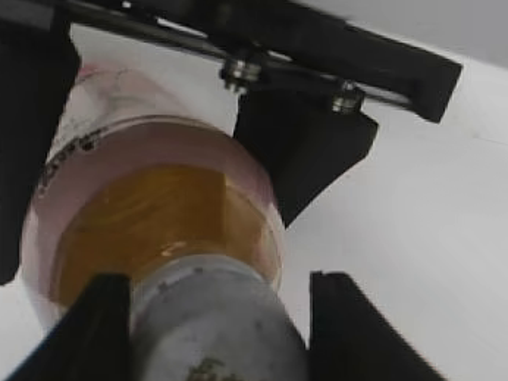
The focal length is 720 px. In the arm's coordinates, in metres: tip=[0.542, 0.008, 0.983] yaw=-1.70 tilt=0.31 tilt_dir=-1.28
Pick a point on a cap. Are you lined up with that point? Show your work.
Cap: pixel (218, 347)
Going straight down, the gripper lands at: (222, 333)
Offset right in the picture ≈ -0.005 m
Offset up in the picture ≈ 0.004 m
Picture right, in the arm's axes = (cos(yaw), sin(yaw)) = (cos(-1.70), sin(-1.70)) = (-0.129, -0.992)
Picture up, in the arm's axes = (-sin(yaw), cos(yaw)) = (0.992, -0.129)
Move = offset right × picture right + offset up × picture up = -0.005 × (-0.129, -0.992) + 0.004 × (0.992, -0.129) = (0.005, 0.004) m
Goal = tip + move = (0.542, 0.008) + (0.005, 0.004) = (0.547, 0.012) m
Distance to move = √(0.005² + 0.004²) = 0.006 m
Lined up (within 0.02 m)? 0.006 < 0.02, so yes
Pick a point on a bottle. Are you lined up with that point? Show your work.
Bottle: pixel (149, 194)
Going straight down, the gripper lands at: (222, 333)
Offset right in the picture ≈ -0.006 m
Offset up in the picture ≈ 0.016 m
Picture right, in the arm's axes = (cos(yaw), sin(yaw)) = (cos(-1.70), sin(-1.70)) = (-0.129, -0.992)
Picture up, in the arm's axes = (-sin(yaw), cos(yaw)) = (0.992, -0.129)
Move = offset right × picture right + offset up × picture up = -0.006 × (-0.129, -0.992) + 0.016 × (0.992, -0.129) = (0.017, 0.004) m
Goal = tip + move = (0.542, 0.008) + (0.017, 0.004) = (0.559, 0.012) m
Distance to move = √(0.017² + 0.004²) = 0.017 m
Lined up (within 0.02 m)? 0.017 < 0.02, so yes
